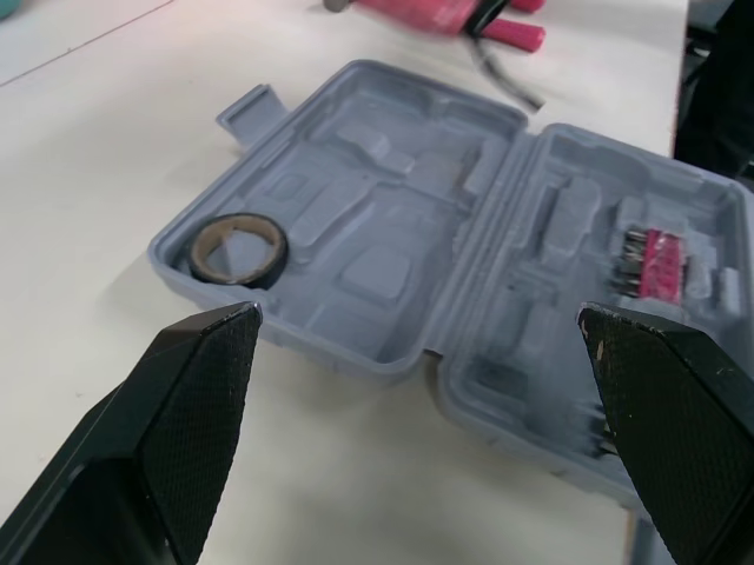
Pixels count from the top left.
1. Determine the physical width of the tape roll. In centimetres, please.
4.3
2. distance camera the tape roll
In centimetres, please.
21.5
